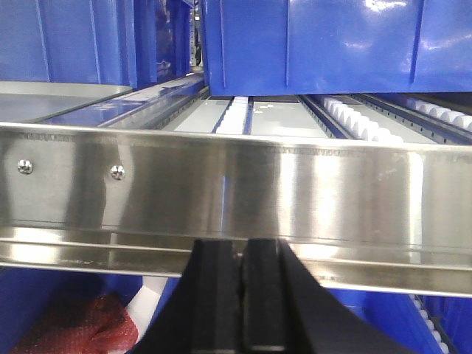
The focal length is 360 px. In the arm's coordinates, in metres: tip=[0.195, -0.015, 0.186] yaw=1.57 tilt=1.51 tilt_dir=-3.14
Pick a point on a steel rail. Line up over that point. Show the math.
Steel rail: pixel (236, 192)
Going straight down, the gripper lands at: (236, 255)
Gap right in the image ≈ 0.001 m
Gap up in the image ≈ 0.091 m
Image right, in the arm's axes = (cos(yaw), sin(yaw)) = (cos(1.57), sin(1.57)) = (0.001, 1.000)
Image up, in the arm's axes = (-sin(yaw), cos(yaw)) = (-1.000, 0.001)
Move = gap right * image right + gap up * image up = 0.001 * (0.001, 1.000) + 0.091 * (-1.000, 0.001) = (-0.091, 0.001) m
Goal = tip + move = (0.195, -0.015) + (-0.091, 0.001) = (0.104, -0.014) m
Distance to move = sqrt((-0.091)^2 + 0.001^2) = 0.091 m
Lined up to begin with (within 0.02 m)? 0.091 >= 0.02, so no
